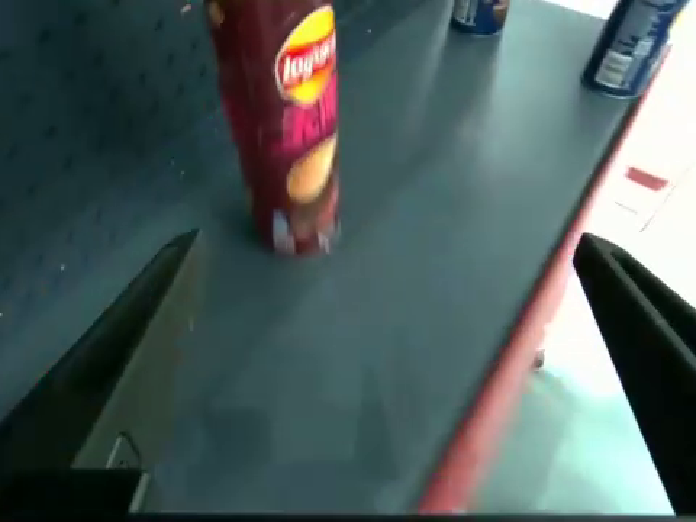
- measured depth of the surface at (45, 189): 0.31 m.
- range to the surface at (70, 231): 0.34 m.
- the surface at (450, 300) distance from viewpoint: 0.34 m.
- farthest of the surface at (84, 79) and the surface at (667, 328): The surface at (84, 79).
